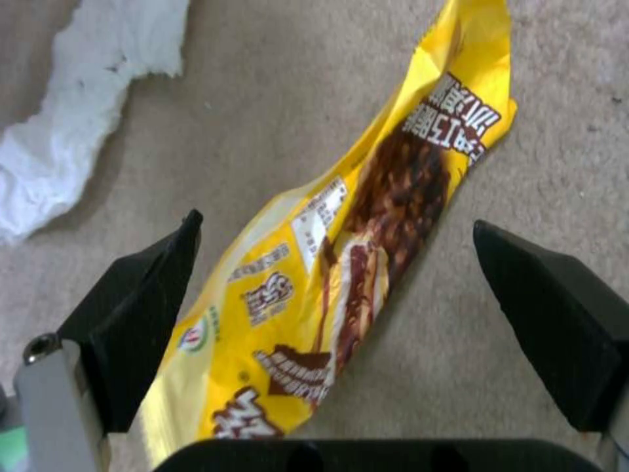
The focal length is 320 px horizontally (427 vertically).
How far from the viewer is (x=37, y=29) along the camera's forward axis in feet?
0.70

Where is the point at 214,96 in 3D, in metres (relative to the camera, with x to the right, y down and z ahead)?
(-0.053, -0.056, 0.166)

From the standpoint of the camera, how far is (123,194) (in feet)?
0.56

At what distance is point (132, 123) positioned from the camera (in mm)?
174

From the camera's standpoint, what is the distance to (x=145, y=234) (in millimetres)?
164

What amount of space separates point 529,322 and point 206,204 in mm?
138

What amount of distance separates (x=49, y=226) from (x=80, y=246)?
0.89 inches

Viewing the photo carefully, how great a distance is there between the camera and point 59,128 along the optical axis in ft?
0.59

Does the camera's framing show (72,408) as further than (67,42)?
No

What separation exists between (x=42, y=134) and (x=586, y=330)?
0.25m

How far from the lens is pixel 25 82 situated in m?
0.21

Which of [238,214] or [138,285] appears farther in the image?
[238,214]

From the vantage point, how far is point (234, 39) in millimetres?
167

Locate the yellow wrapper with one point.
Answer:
(341, 255)

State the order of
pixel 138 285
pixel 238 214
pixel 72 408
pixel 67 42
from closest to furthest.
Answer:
pixel 72 408, pixel 138 285, pixel 238 214, pixel 67 42

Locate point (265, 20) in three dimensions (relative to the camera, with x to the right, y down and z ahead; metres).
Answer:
(-0.026, -0.084, 0.163)

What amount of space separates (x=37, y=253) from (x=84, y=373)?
0.15 metres

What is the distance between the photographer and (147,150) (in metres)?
0.17
